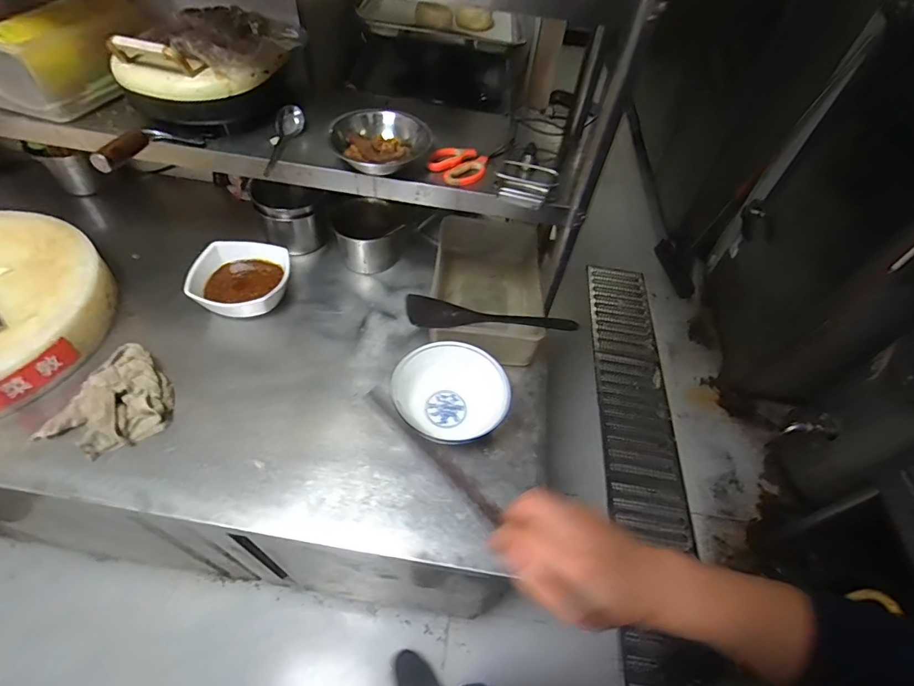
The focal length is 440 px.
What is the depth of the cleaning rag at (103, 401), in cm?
71.8
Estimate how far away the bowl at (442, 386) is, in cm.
75.5
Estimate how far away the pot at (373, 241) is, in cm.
100.2
